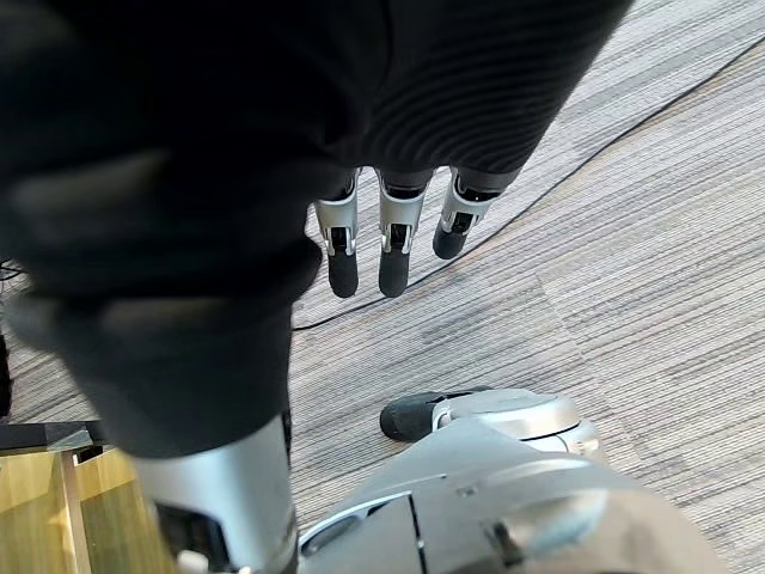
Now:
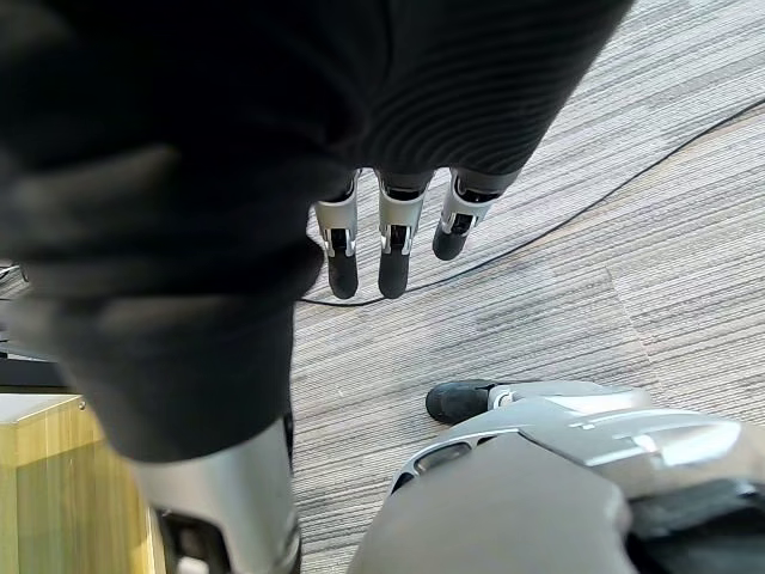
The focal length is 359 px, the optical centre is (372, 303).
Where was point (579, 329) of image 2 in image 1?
[517, 334]
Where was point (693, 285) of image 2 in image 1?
[615, 284]
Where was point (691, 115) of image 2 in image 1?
[598, 127]
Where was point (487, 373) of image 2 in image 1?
[436, 385]
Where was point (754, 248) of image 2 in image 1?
[665, 245]
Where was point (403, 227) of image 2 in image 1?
on the gripper
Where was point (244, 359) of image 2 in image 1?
on the gripper
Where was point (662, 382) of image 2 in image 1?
[597, 378]
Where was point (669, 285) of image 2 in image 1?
[594, 286]
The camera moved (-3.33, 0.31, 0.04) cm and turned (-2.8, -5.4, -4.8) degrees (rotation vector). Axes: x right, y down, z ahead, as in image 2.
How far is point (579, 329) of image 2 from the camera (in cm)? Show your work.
Same point in image 1: (517, 334)
Lens distortion: small
Corrected for the turn = (517, 334) rotated by (2.8, 5.4, 4.8) degrees = (555, 331)
Disparity in x = 555 - 579 = -24 px
Pixels from centre = 555 - 372 = 183 px
Depth = (focal length * move right - pixels from centre * move ahead) / disparity = (359 * (-3.33) - 183 * 0.04) / (-24) = (-1195.47 - 7.32) / (-24) = -1202.79 / (-24) = 50.1 cm
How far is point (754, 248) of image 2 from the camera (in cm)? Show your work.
Same point in image 1: (665, 245)
Lens distortion: too large to triangulate
Depth ~ 46.1 cm
